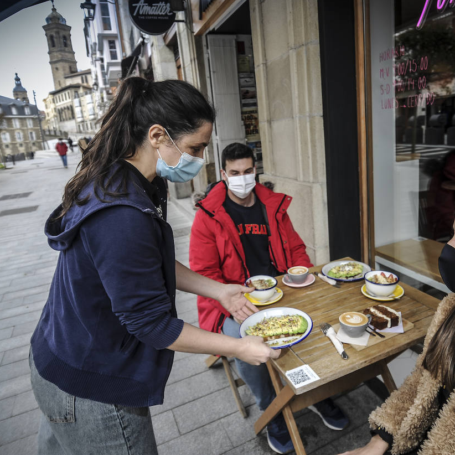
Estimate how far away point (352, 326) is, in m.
1.658
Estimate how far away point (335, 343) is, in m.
1.646
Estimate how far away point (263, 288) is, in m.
2.133
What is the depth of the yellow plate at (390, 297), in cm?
204.5
